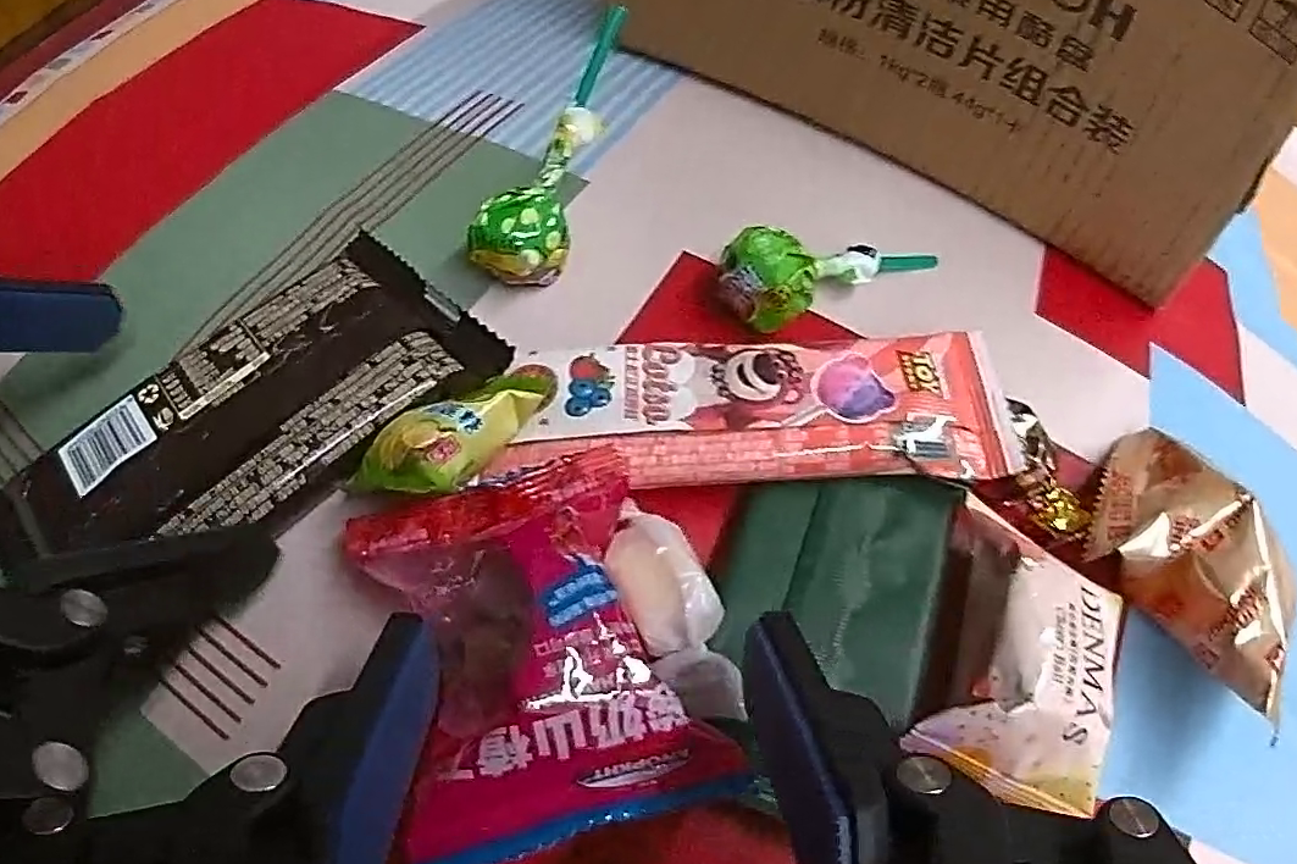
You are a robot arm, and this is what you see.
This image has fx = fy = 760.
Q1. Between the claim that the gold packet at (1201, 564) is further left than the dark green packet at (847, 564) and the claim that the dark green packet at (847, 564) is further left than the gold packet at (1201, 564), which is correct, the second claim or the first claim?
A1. the second claim

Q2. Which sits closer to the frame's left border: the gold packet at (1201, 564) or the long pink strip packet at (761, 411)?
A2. the long pink strip packet

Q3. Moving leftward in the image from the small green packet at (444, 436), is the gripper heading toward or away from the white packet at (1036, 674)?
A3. away from

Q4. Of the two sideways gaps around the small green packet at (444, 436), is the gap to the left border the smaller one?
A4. yes

